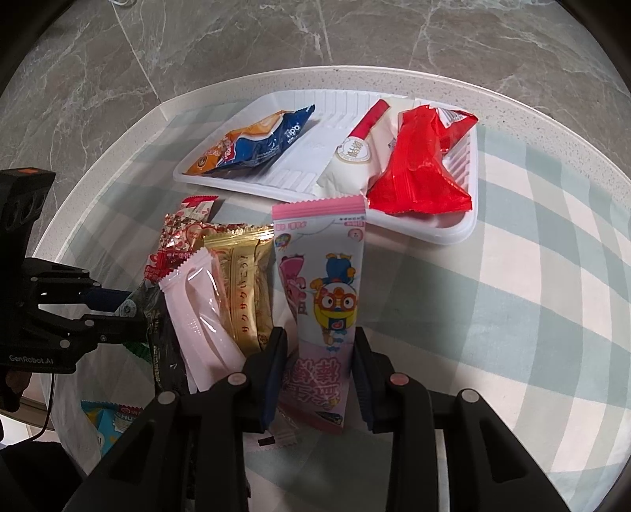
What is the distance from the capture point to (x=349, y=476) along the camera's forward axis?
3.56 inches

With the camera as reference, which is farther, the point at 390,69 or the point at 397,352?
the point at 390,69

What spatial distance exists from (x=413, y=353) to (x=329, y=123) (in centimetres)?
25.2

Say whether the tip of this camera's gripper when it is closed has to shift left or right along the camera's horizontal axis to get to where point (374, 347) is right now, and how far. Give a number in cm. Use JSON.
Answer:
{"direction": "right", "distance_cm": 3.0}

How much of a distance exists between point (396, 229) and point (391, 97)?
171 millimetres

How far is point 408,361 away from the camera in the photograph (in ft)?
0.38

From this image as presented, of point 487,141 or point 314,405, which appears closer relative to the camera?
point 314,405

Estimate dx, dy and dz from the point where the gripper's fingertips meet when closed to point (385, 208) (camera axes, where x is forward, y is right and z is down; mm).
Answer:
(19, 44, -77)

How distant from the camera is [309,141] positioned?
226mm

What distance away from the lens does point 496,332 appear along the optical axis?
0.11 metres

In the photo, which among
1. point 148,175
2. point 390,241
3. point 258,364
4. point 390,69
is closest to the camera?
point 258,364

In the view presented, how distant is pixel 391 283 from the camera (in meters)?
0.14

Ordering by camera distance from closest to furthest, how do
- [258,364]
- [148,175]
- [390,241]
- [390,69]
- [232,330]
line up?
[258,364] < [232,330] < [390,241] < [390,69] < [148,175]

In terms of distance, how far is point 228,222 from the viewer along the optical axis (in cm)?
19.0

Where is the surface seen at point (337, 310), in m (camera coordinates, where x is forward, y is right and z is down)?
(0.093, 0.008, 0.016)

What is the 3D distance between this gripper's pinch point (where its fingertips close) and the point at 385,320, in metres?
0.04

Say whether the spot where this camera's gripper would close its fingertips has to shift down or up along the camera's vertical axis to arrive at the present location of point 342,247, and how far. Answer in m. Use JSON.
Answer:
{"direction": "up", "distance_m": 0.045}

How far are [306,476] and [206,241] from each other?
15.2 centimetres

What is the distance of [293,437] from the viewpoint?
0.335 ft

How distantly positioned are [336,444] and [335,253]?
9.7cm

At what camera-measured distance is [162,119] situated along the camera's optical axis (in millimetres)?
417

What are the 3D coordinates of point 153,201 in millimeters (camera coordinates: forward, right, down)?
(243, -204, -87)

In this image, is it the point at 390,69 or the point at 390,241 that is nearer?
the point at 390,241

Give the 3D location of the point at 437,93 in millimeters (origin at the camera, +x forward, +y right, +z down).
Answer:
(192, 136, -200)

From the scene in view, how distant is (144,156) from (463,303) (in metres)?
0.53

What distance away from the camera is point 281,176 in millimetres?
204

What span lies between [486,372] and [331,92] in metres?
0.32
